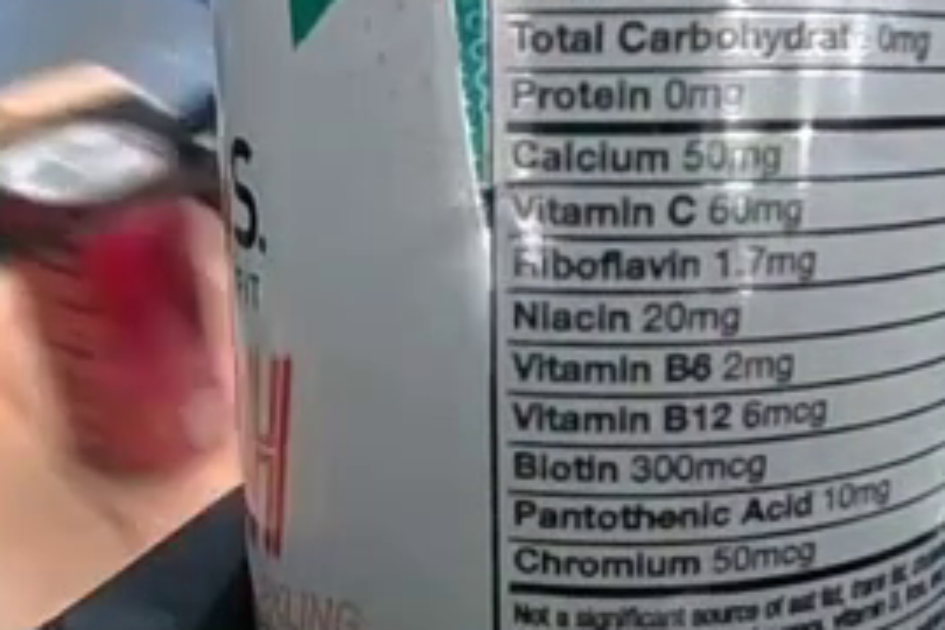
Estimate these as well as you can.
What's the red can's width in centimetres? Number only.
5.8

How long is it, the red can in centimetres? Number only.
12.8

Give me the range from the camera to the red can. Measure in centimetres. Number only.
37.1

